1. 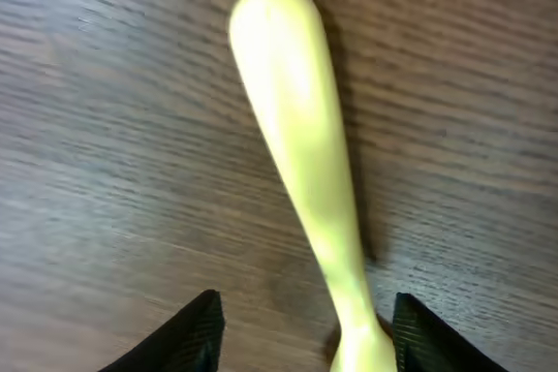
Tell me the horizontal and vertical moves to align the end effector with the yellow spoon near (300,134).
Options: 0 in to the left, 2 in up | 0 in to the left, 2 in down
0 in to the left, 2 in up
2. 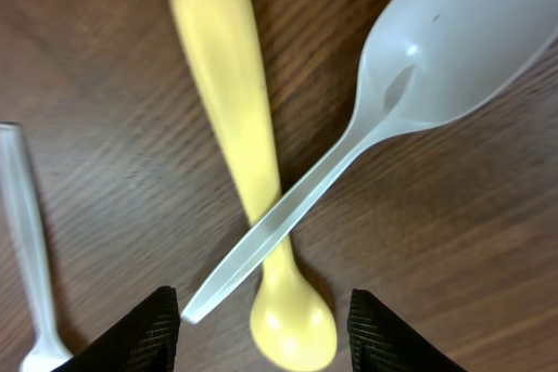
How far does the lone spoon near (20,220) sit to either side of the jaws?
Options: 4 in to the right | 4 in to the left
4 in to the left
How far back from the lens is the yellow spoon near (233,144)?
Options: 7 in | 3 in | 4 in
4 in
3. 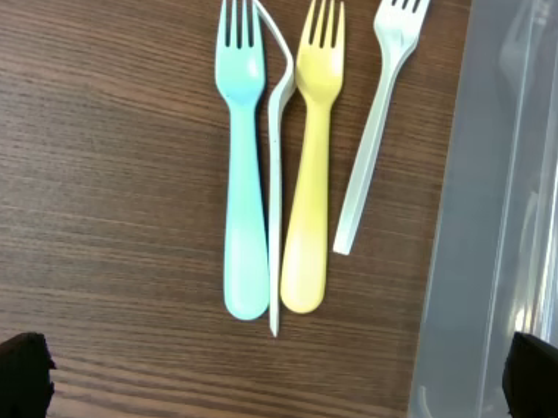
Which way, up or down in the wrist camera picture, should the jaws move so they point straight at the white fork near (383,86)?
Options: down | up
up
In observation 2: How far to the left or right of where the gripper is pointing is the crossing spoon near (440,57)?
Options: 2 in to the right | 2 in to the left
2 in to the right
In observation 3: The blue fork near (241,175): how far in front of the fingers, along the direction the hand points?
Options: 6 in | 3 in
6 in
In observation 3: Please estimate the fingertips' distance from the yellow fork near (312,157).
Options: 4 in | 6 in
6 in
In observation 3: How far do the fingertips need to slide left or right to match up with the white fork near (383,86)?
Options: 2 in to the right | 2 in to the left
2 in to the right
